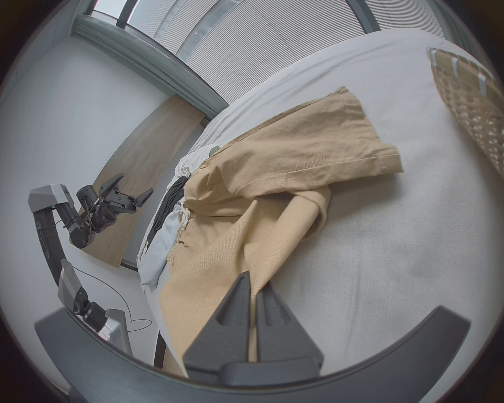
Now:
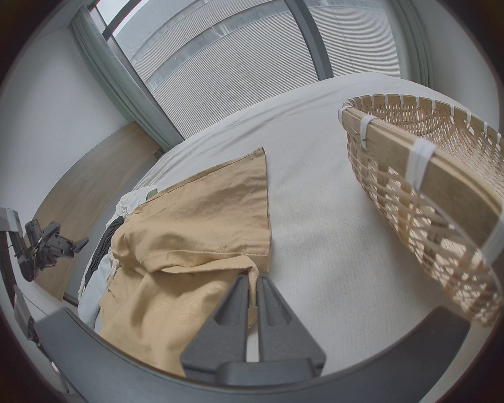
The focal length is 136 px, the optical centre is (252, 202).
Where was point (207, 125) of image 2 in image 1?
[252, 86]
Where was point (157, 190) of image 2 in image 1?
[218, 146]
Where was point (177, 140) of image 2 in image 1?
[222, 105]
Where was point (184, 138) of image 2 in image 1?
[230, 102]
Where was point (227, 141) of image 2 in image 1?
[293, 89]
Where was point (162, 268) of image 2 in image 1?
[295, 177]
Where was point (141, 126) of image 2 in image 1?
[184, 98]
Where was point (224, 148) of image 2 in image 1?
[292, 95]
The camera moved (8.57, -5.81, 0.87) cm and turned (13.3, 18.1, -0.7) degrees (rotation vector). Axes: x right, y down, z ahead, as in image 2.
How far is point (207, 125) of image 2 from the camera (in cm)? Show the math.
Same point in image 1: (252, 86)
Lens distortion: too large to triangulate
Depth ≈ 110.9 cm
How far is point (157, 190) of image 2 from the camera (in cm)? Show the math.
Same point in image 1: (218, 146)
Lens distortion: too large to triangulate
Depth ≈ 47.3 cm
